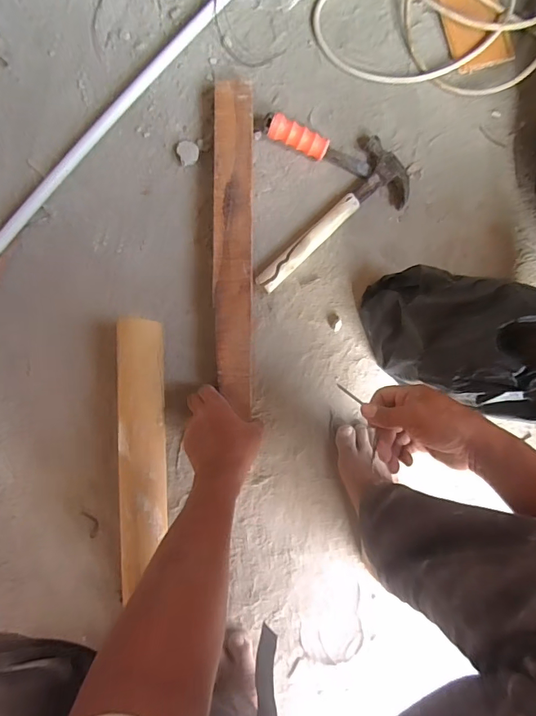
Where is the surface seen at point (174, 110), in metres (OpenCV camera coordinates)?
(-0.135, -0.357, 0.616)

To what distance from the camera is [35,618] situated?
0.591 m

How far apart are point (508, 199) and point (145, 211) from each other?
0.560 m

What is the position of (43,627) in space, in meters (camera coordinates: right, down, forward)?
(-0.311, 0.373, 0.591)

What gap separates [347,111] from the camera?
0.640 metres

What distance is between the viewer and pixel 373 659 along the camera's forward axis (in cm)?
62.2

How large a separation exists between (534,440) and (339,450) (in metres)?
0.312

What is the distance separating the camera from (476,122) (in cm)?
65.2

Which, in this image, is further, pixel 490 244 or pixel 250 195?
pixel 490 244

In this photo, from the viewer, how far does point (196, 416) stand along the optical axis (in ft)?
1.807

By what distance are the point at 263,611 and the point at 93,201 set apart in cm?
64.1

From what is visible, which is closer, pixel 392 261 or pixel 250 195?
pixel 250 195

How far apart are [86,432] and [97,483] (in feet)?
0.245

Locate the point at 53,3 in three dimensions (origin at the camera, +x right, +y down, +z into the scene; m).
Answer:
(-0.296, -0.488, 0.588)

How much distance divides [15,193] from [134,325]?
266 millimetres

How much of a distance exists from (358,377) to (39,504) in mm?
495

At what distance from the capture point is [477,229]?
2.208 ft

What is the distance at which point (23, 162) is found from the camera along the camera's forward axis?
601mm

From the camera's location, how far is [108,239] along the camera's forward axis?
24.08 inches

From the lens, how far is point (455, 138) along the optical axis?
0.650 meters
